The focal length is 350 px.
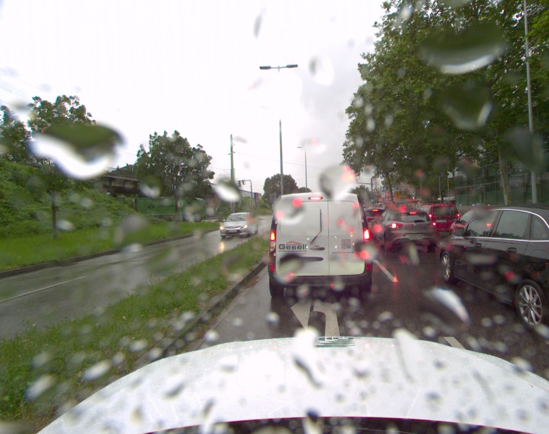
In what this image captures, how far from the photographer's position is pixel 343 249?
5.49 metres

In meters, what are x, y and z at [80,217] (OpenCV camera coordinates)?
(-13.90, -0.06, 27.85)

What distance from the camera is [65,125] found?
18040mm

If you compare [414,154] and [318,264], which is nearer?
[318,264]

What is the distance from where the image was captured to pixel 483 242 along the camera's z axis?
4.90 metres

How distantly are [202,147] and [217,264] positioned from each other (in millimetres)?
26019

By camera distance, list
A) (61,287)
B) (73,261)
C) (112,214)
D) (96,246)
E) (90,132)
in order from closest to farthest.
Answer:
1. (61,287)
2. (73,261)
3. (96,246)
4. (90,132)
5. (112,214)

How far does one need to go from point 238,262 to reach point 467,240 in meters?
4.79

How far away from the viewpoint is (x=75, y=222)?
25.5m

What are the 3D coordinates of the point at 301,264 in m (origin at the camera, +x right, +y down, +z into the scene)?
(0.48, 0.75, 5.60)

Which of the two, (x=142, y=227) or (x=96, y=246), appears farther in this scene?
(x=142, y=227)

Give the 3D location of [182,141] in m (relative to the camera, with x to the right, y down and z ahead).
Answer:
(-8.25, -7.01, 33.96)

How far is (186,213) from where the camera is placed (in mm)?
54858

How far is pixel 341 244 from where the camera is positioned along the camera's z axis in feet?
18.1

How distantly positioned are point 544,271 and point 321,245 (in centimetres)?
300

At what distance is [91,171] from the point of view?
22214mm

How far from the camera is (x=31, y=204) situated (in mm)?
26025

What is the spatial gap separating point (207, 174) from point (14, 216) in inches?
578

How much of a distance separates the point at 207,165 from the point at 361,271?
99.2 ft

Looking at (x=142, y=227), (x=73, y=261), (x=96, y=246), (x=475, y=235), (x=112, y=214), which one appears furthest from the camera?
(x=112, y=214)

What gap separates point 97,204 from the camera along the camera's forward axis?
33230 mm

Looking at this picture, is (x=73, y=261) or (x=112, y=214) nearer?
(x=73, y=261)

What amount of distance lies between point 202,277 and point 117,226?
2467 centimetres
